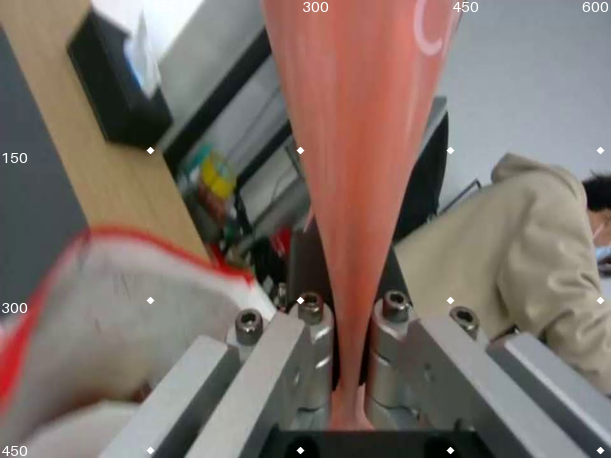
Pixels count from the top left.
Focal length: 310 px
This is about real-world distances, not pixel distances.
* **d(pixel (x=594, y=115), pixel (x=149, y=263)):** 300.3 cm
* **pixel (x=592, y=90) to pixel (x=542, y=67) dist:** 34.3 cm
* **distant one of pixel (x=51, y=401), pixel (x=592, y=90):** pixel (x=592, y=90)
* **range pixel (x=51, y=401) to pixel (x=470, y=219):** 98.0 cm
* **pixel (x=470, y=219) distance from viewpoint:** 92.2 cm
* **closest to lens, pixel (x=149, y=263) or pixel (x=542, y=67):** pixel (x=149, y=263)
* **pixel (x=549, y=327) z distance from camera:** 72.8 cm
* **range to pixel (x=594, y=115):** 219.8 cm
